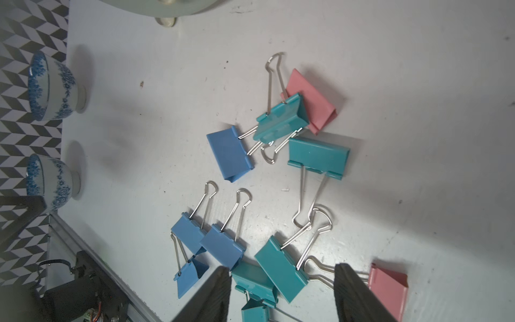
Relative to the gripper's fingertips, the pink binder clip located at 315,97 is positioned 3.3 centimetres to the right, 7.0 centimetres up and 9.0 centimetres forward.
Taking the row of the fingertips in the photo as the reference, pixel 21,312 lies below it.
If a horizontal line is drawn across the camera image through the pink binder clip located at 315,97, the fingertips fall below it.
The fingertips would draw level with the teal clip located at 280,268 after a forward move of 4.5 centimetres.
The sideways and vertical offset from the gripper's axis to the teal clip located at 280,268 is 0.7 centimetres to the right and 6.0 centimetres down.
